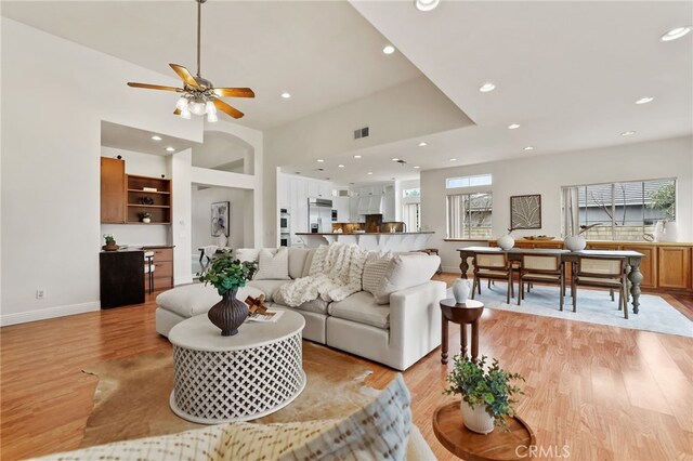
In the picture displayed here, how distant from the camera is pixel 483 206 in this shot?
7.35 metres

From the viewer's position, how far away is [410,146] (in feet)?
17.8

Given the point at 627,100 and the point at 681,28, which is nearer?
the point at 681,28

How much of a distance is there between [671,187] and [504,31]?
562 cm

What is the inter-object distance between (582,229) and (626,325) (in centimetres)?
323

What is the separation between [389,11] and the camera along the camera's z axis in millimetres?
2158

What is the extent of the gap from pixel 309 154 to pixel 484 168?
13.8 ft

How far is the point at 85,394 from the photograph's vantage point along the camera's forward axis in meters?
2.04

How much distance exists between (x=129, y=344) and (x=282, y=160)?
4.77 m

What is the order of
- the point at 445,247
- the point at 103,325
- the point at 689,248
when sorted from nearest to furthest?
the point at 103,325 → the point at 689,248 → the point at 445,247

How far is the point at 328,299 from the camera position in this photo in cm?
277

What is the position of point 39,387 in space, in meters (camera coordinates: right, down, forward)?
(-2.19, 1.12, 2.12)

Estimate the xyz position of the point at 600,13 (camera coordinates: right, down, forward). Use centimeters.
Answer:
(183, -156, 213)

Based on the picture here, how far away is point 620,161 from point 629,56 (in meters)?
4.08

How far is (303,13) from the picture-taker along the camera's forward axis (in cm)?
325

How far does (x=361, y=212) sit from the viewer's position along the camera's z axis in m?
9.95

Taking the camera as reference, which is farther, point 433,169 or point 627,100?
point 433,169

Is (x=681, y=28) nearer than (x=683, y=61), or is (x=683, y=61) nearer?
(x=681, y=28)

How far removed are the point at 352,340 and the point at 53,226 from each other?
4.15 metres

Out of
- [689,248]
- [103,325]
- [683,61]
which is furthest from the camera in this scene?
[689,248]

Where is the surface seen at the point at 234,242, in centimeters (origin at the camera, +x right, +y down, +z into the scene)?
(-325, 36, 860)

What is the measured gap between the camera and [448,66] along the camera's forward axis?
285 cm

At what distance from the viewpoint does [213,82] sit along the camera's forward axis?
4789mm
